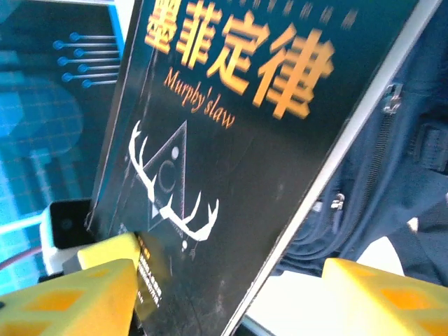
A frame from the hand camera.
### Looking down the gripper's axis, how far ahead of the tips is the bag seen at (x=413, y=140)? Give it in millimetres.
approximately 94 mm

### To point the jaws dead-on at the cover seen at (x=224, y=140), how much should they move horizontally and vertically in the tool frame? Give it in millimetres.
left 2 mm / up 35 mm

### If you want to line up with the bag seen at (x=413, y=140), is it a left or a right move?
right

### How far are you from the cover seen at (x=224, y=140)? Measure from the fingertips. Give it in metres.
approximately 0.049 m

